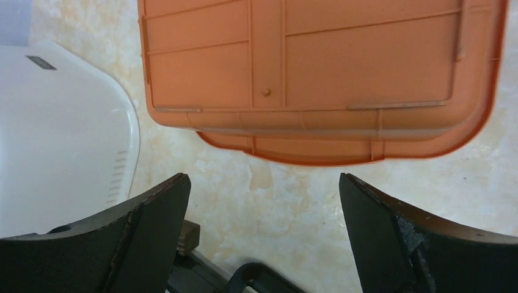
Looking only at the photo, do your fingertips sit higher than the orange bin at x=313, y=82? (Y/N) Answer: N.
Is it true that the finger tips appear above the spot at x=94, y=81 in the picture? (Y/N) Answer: N.
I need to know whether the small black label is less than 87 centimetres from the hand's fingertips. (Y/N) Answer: Y.
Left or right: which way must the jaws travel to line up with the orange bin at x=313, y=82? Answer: Should be right.
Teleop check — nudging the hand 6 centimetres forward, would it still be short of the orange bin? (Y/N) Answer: N.
